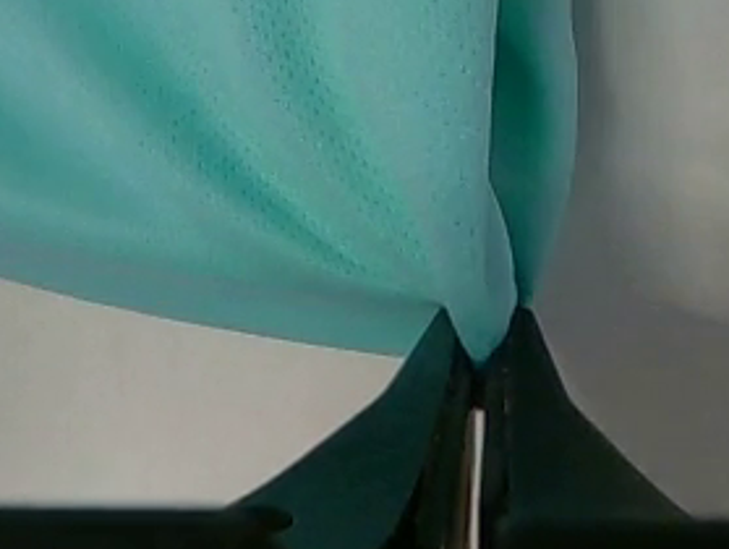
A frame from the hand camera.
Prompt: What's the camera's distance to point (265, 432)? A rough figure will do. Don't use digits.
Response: twenty-two centimetres

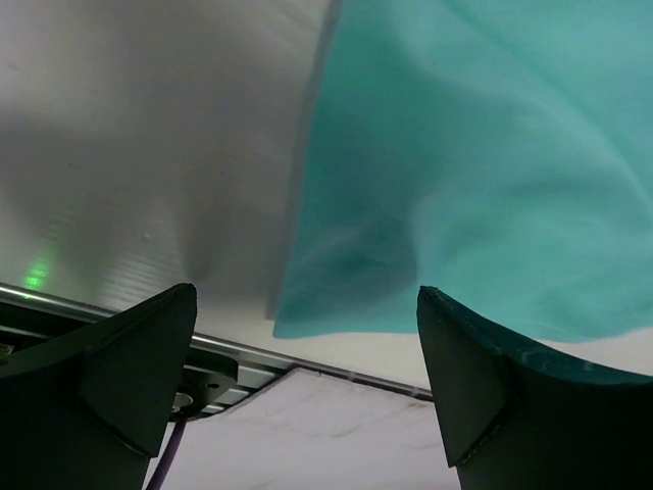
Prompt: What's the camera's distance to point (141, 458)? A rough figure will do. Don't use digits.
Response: eleven centimetres

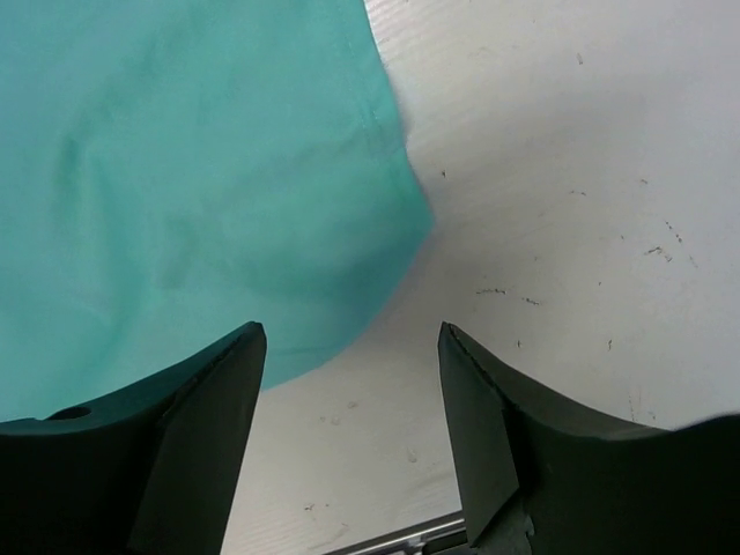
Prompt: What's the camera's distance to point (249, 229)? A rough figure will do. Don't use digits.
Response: twenty-two centimetres

